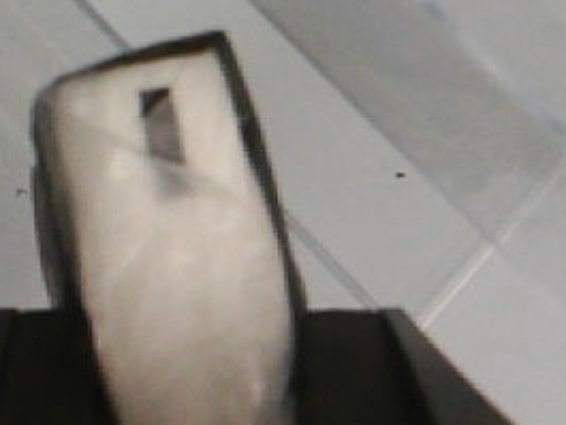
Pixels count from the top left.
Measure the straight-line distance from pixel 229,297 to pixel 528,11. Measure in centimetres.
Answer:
~21.9 centimetres
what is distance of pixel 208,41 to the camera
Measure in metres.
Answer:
~0.112 metres
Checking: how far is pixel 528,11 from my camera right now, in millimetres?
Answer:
~302 millimetres
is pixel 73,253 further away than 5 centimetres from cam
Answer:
yes
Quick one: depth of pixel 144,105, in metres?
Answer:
~0.108 metres
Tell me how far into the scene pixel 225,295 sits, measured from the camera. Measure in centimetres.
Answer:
~10.6 centimetres
